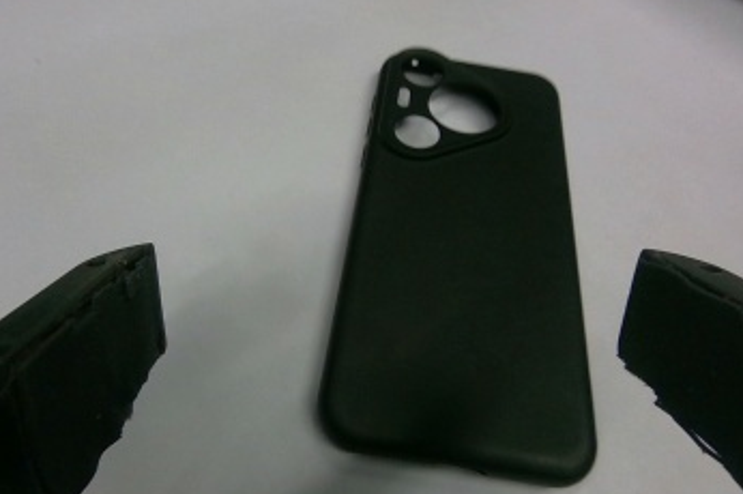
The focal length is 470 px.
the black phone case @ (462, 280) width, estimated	8cm.
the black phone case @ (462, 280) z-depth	15cm.
